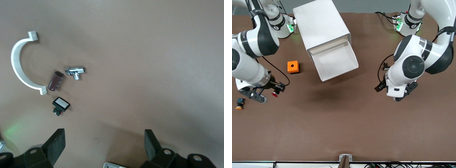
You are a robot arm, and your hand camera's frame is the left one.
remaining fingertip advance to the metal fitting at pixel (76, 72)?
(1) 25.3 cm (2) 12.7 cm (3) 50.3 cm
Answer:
(1)
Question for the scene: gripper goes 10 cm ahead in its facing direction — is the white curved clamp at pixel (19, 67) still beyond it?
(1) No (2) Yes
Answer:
(2)
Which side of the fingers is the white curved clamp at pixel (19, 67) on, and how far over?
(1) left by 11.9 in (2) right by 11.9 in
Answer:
(1)
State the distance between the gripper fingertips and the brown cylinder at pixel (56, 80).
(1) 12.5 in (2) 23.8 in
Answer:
(1)
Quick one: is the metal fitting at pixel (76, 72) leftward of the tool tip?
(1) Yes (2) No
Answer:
(1)
